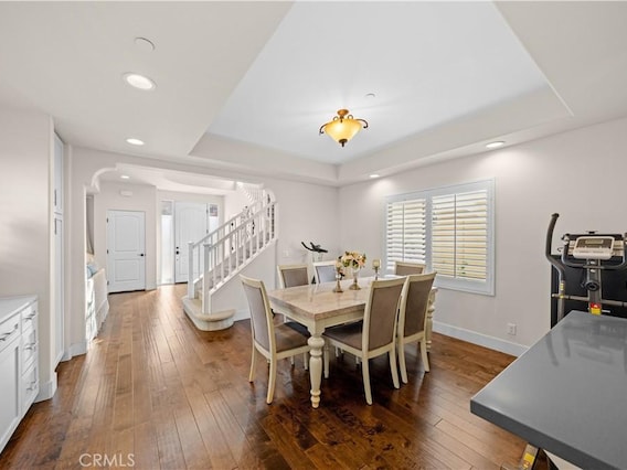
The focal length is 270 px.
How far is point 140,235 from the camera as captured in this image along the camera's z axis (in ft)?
21.6

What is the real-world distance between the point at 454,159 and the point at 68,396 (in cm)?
488

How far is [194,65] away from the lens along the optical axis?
1.62 metres

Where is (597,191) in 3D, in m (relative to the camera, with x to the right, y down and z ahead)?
(2.71, -0.42, 2.75)

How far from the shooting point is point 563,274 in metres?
2.11

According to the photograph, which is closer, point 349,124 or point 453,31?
point 453,31

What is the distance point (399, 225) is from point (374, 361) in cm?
224

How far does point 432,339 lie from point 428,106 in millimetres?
2856

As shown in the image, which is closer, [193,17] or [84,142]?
[193,17]

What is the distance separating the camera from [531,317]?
3.15 metres

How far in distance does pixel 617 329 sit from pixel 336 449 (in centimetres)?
165

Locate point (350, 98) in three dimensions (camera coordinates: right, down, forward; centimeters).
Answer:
(35, -133, 267)

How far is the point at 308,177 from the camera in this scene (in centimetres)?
472

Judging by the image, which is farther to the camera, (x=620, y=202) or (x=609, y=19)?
(x=620, y=202)

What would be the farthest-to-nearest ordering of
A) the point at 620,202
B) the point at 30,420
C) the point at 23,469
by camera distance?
the point at 620,202, the point at 30,420, the point at 23,469

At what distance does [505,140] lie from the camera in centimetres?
310

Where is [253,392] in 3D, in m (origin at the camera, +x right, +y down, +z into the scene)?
(-0.53, 1.38, 2.36)

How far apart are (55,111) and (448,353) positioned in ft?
14.9

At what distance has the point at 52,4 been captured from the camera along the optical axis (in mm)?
1158

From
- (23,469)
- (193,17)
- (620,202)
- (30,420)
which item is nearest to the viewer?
(193,17)

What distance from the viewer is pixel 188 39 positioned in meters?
1.39

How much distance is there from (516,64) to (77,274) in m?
4.74

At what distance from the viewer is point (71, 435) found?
1.78m
